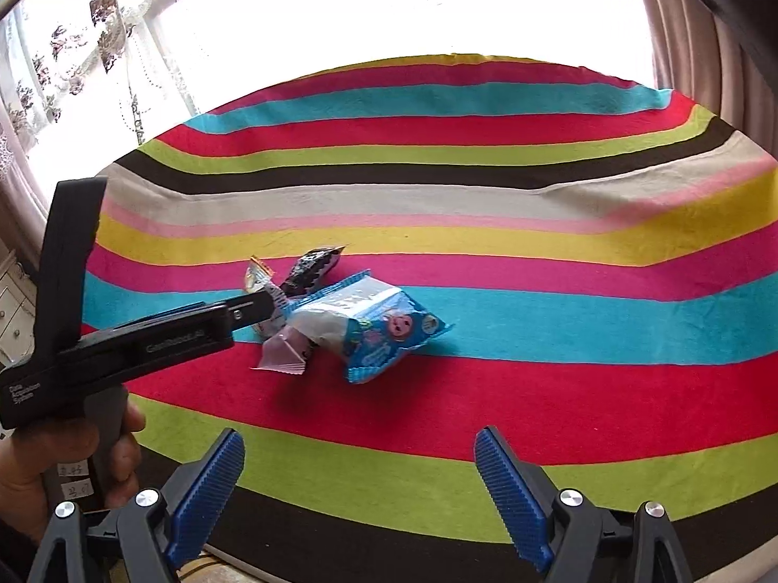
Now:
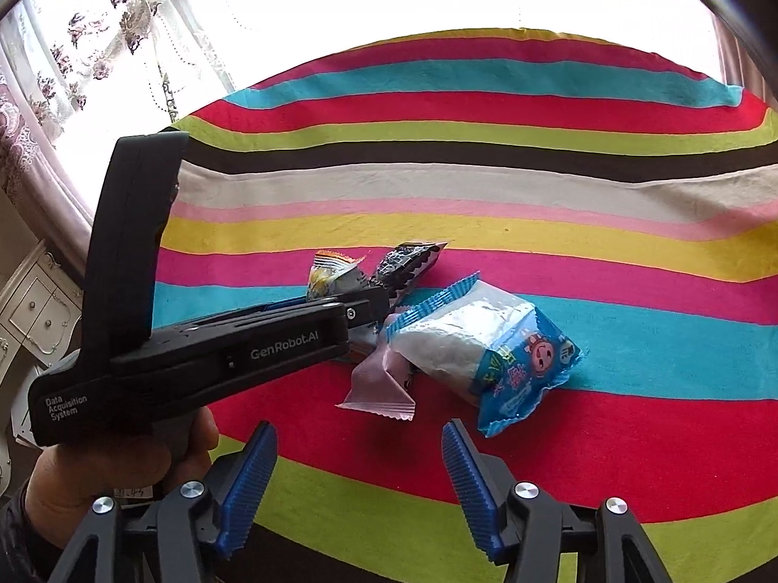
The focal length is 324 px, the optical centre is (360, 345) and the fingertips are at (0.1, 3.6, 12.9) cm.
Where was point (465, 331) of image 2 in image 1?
[337, 308]
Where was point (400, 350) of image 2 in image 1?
[295, 326]
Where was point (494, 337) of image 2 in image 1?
[359, 311]
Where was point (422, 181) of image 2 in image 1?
[344, 200]
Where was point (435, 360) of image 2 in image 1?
[318, 331]
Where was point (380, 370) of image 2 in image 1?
[281, 340]
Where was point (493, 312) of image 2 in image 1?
[364, 295]
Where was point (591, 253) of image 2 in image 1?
[480, 250]
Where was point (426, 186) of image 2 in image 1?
[347, 204]
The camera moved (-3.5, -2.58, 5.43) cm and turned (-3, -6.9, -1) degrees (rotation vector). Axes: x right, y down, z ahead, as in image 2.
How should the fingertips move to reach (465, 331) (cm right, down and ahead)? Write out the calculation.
Same point in image 1: (337, 308)
Lens distortion: small
Without the rotation = (337, 308) rotated by (3, 6.9, 1) degrees = (377, 291)
Disparity in x = 377 - 465 = -88 px
Pixels from centre = 377 - 360 = 17 px
Depth = (focal length * move right - pixels from centre * move ahead) / disparity = (324 * (-3.5) - 17 * 5.43) / (-88) = (-1134 - 92.31) / (-88) = -1226.31 / (-88) = 13.9 cm
Right of the camera: about 4.7 cm
Down from the camera: about -0.6 cm
Offset = (right, down, depth) - fingertips = (4.7, -0.6, 13.9) - (0.1, 3.6, 12.9) = (4.6, -4.2, 1.0) cm
Is that point where the fingertips would close? no
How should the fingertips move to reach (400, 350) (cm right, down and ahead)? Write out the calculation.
Same point in image 1: (295, 326)
Lens distortion: small
Without the rotation = (295, 326) rotated by (3, 6.9, 1) degrees = (335, 309)
Disparity in x = 335 - 400 = -65 px
Pixels from centre = 335 - 360 = -25 px
Depth = (focal length * move right - pixels from centre * move ahead) / disparity = (324 * (-3.5) - (-25) * 5.43) / (-65) = (-1134 - (-135.75)) / (-65) = -998.25 / (-65) = 15.4 cm
Right of the camera = (x - centre x) * depth / focal length = (400 - 360) * 15.4 / 324 = 1.9 cm
Down from the camera = (y - centre y) * depth / focal length = (350 - 345) * 15.4 / 324 = 0.2 cm
Offset = (right, down, depth) - fingertips = (1.9, 0.2, 15.4) - (0.1, 3.6, 12.9) = (1.8, -3.4, 2.5) cm
Is that point where the fingertips would close? no
